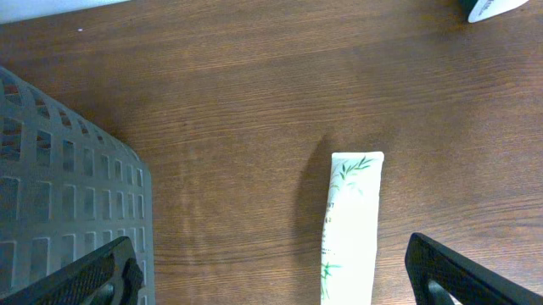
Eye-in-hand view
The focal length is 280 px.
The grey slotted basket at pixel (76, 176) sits 0.197 m from the gripper's fingertips.
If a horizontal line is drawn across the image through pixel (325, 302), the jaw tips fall above it.
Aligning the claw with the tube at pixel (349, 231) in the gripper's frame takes 0.084 m right and 0.134 m down.
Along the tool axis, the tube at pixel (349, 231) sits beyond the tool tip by 0.158 m.
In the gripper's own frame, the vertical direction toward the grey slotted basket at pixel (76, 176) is down.
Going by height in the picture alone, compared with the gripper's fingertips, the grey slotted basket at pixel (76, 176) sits higher.
